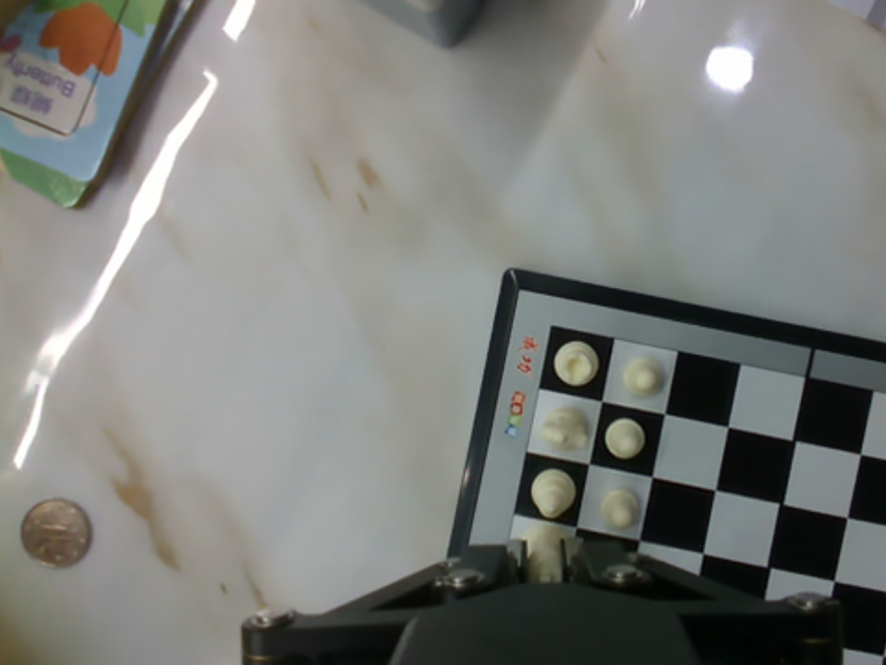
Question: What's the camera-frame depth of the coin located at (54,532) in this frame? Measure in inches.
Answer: 12.0 inches

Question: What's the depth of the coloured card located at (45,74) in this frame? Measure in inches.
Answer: 11.3 inches

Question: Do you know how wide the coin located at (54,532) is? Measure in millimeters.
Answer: 26 millimeters

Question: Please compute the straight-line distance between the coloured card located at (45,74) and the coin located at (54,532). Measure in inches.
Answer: 6.4 inches

